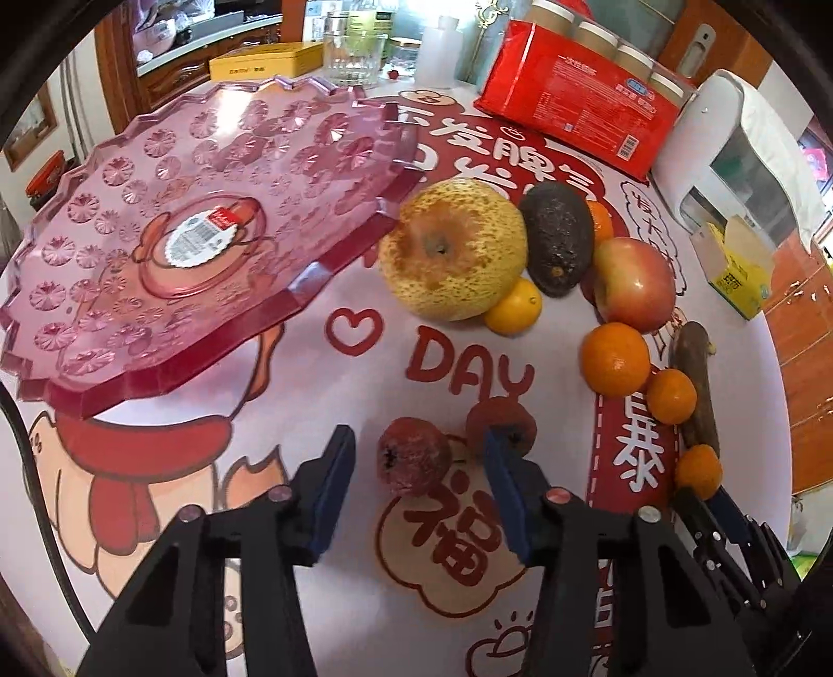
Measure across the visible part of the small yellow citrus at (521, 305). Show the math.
True size ≈ 3.3 cm
Endpoints: (495, 333), (538, 289)
Size in the image = sqrt((538 - 495)^2 + (333 - 289)^2) = 62 px
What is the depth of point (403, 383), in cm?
15.8
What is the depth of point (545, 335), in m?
0.19
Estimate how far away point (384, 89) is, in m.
0.33
